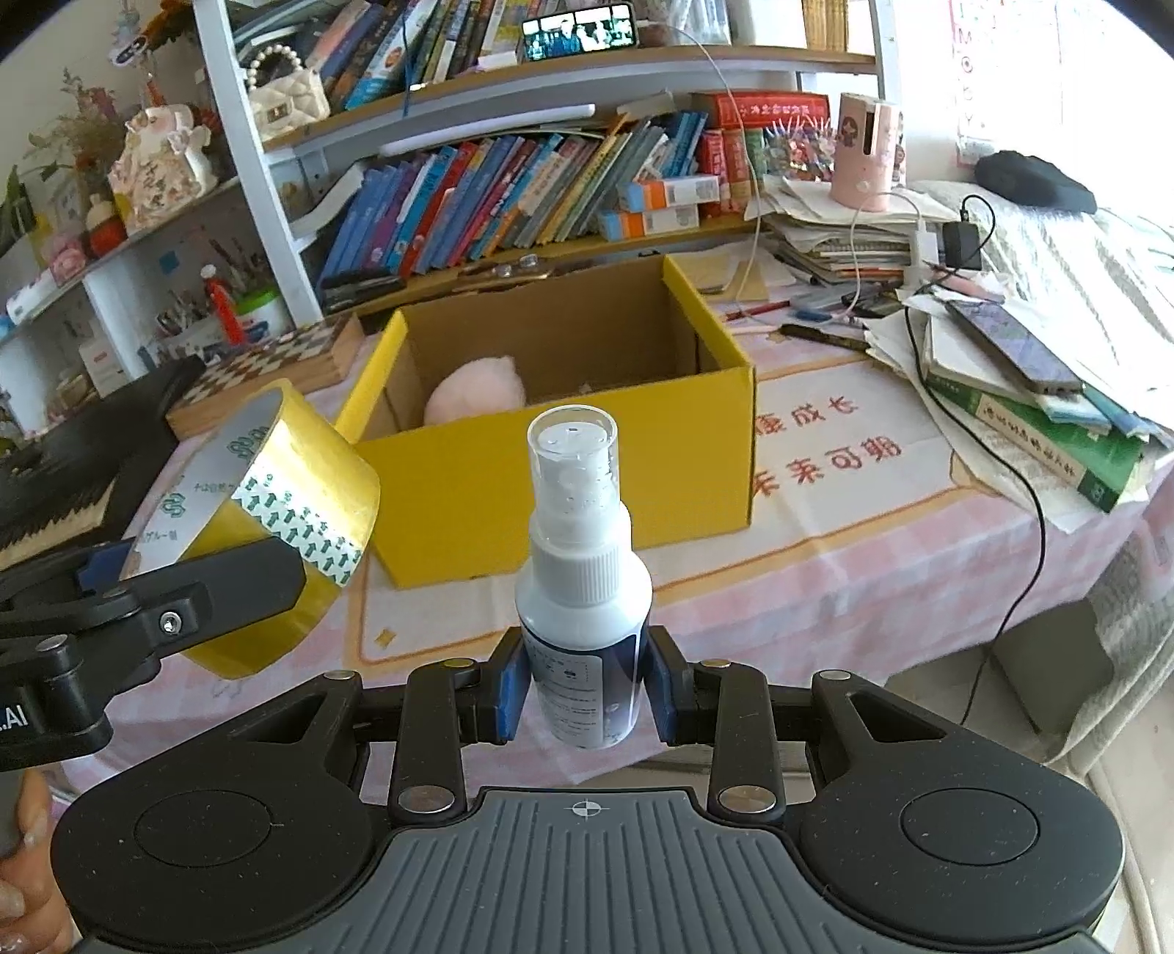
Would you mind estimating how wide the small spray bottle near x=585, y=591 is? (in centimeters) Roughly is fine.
Best guess: 3cm.
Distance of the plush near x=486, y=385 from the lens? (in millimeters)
The depth is 399mm.
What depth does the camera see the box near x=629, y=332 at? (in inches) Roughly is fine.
Estimated at 18in.
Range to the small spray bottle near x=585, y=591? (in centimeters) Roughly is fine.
I'd say 10cm.
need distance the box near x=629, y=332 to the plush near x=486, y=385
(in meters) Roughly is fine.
It's about 0.14m.
